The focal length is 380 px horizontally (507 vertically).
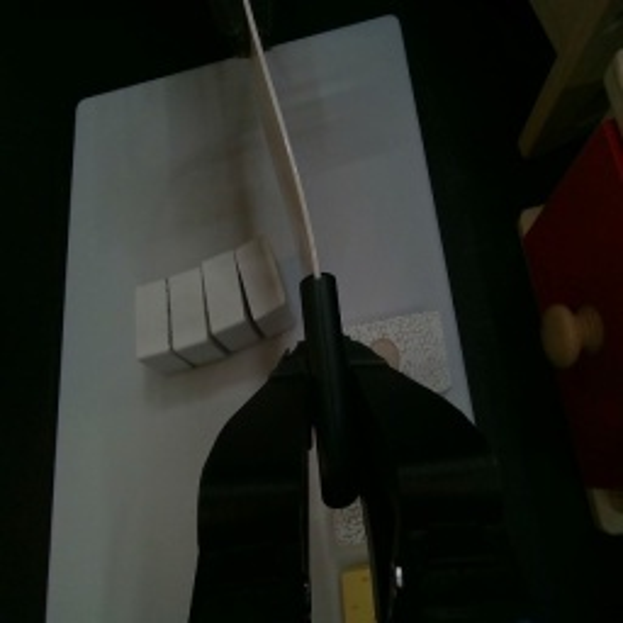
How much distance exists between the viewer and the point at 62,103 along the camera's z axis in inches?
12.78

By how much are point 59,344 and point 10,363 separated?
0.037m

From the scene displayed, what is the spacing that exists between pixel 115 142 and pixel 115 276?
8.8cm

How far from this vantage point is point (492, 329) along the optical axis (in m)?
0.233

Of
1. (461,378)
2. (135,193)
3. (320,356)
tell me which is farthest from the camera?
(135,193)

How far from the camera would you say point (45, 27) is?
35.0 cm

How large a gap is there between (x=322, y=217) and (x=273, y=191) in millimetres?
41

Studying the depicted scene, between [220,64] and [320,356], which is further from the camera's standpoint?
[220,64]

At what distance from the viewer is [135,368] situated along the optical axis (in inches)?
10.12

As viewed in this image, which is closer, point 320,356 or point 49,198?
point 320,356

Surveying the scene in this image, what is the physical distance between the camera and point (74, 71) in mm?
331

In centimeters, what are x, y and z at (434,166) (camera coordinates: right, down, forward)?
(8.4, -7.4, 26.4)

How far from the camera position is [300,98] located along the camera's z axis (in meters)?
0.291

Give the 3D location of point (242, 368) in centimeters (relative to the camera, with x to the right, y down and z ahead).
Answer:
(-4.7, 2.9, 25.0)

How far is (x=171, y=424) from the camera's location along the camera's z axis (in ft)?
0.808

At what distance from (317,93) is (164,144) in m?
0.123

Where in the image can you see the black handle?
[332,402]

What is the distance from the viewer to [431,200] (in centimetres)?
25.8
